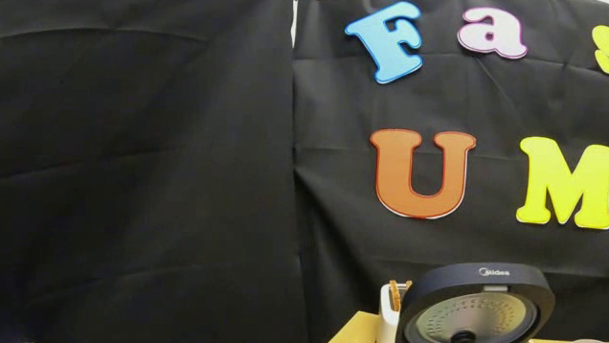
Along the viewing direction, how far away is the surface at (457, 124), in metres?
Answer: 0.829 metres or so.
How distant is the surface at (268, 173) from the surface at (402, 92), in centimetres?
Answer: Around 51.2 centimetres, point to point.
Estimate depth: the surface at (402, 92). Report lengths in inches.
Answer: About 36.1 inches.
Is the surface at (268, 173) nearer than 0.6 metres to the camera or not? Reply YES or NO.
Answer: NO
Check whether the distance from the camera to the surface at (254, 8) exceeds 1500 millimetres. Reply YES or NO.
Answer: NO
